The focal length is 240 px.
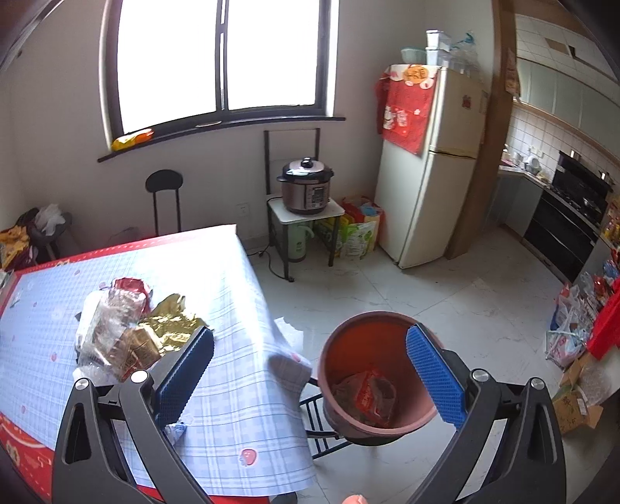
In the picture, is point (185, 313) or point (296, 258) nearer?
point (185, 313)

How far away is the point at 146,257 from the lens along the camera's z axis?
0.545 m

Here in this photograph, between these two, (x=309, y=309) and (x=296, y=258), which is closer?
(x=309, y=309)

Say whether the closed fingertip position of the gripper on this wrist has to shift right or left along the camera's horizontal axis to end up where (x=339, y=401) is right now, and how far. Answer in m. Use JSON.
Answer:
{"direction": "right", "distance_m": 0.070}

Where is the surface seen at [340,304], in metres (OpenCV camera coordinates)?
(0.184, 0.272, 1.376)

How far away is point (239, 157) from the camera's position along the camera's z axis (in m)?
1.308

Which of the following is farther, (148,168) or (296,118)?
(296,118)

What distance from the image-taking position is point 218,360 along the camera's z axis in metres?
0.341

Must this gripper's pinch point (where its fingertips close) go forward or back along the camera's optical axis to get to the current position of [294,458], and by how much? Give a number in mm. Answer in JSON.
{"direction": "forward", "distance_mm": 91}

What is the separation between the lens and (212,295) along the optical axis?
0.457 metres

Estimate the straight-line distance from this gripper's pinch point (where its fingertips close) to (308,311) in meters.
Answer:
1.230

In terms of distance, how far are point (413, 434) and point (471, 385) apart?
1.105 metres

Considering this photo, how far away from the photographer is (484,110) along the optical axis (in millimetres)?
956

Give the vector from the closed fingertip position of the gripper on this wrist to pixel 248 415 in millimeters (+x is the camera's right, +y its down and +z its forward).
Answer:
(-80, 171, 128)

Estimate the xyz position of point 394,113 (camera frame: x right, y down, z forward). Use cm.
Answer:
(53.9, -90.9, 122.6)

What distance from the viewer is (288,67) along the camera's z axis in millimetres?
1181

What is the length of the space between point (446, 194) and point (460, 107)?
1.849ft

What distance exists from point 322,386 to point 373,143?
166.6 cm

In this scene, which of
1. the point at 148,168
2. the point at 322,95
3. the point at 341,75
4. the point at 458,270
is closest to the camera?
the point at 148,168

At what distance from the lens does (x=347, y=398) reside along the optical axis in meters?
0.476

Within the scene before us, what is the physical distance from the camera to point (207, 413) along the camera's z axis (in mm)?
274

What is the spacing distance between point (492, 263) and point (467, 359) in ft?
3.785

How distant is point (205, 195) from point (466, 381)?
1538 mm

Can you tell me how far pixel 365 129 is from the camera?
1.482 meters

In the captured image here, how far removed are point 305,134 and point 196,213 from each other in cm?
86.1

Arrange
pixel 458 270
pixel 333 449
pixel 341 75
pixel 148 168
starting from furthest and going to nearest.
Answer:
pixel 458 270 → pixel 341 75 → pixel 148 168 → pixel 333 449

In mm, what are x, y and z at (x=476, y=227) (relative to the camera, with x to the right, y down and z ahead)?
(1410, -254, 1629)
